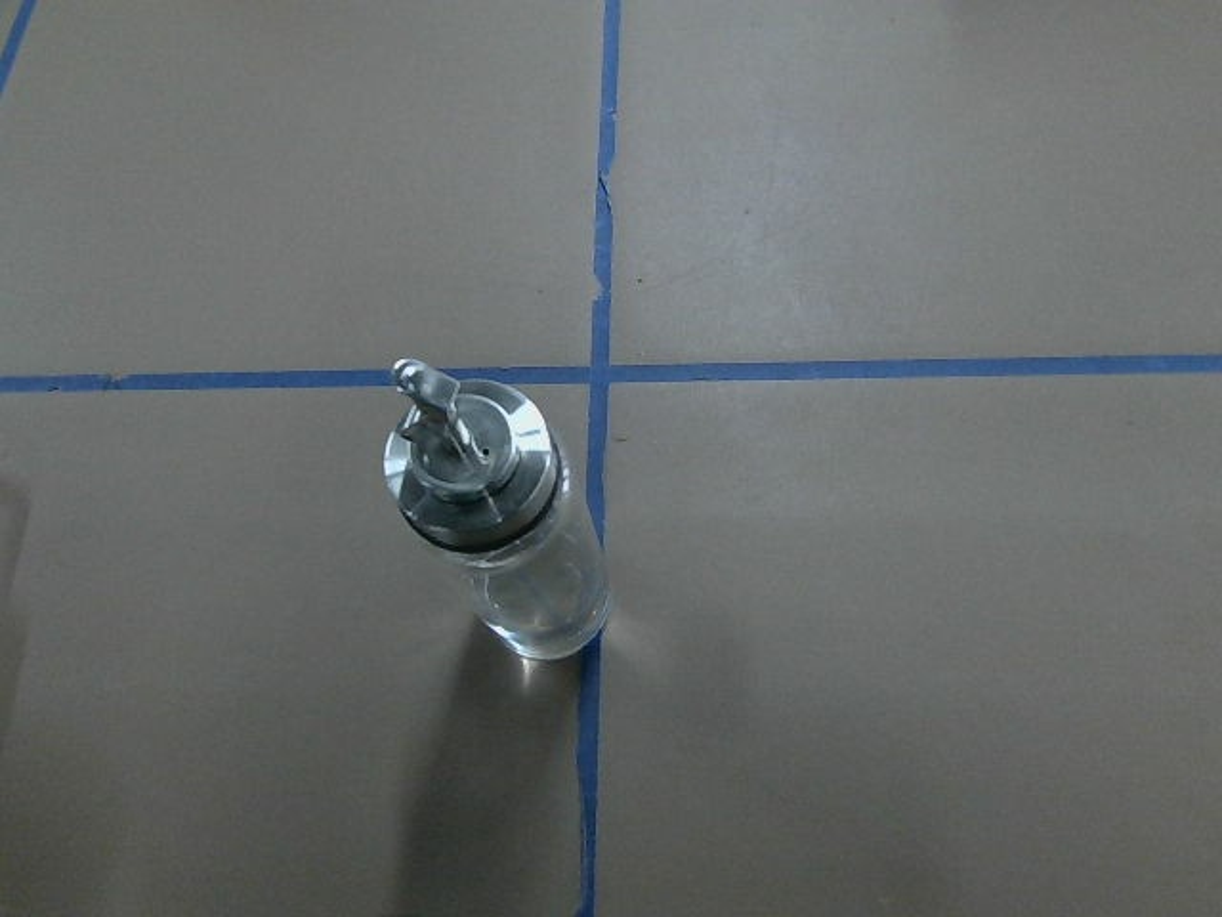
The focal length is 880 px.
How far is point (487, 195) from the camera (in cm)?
51.2
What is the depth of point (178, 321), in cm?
49.1
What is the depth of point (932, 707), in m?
0.389
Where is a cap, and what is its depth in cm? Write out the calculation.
Pixel: (468, 463)
Edges: (386, 450), (557, 466)
Size in the image = sqrt((557 - 386)^2 + (466 - 450)^2) = 172 px
Actual size: about 5.2 cm
Distance from the camera = focal length * actual size / size in the image = 880 * 5.2 / 172 = 26.6 cm
